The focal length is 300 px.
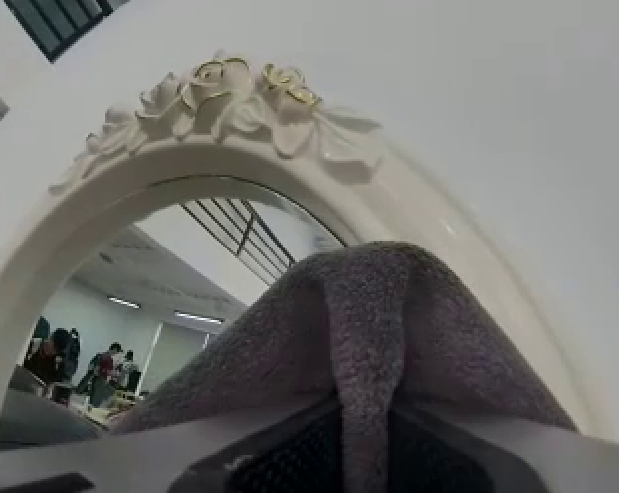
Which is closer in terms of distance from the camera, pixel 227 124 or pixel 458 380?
pixel 458 380

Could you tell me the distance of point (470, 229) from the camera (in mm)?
101

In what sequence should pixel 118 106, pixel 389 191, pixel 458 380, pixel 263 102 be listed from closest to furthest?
pixel 458 380
pixel 389 191
pixel 263 102
pixel 118 106

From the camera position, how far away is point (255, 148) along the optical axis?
169mm

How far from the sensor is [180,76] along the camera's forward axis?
20.9 cm

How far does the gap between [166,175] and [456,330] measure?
0.235 metres

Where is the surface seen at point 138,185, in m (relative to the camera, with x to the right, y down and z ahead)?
(-0.147, -0.051, 0.245)

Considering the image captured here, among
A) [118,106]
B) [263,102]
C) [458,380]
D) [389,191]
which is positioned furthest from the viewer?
[118,106]

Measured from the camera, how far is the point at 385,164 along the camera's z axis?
128mm

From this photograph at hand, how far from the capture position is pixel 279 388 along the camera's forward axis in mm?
100

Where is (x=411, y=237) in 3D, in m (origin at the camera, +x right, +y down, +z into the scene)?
(0.038, -0.003, 0.109)

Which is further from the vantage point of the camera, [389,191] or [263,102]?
[263,102]

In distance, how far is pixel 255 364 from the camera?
4.03 inches

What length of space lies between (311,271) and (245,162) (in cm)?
11.0

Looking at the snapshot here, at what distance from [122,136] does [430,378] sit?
27.3 centimetres

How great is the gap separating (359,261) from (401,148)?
6.4cm

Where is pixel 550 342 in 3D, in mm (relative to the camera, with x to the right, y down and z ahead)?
(76, 32, 75)

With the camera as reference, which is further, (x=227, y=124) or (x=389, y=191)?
(x=227, y=124)

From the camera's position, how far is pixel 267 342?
10.3cm

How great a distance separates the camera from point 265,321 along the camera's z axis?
0.342ft

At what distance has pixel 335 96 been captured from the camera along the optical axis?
0.513 ft

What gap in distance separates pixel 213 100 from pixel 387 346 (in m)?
0.184

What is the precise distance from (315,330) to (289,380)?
20mm
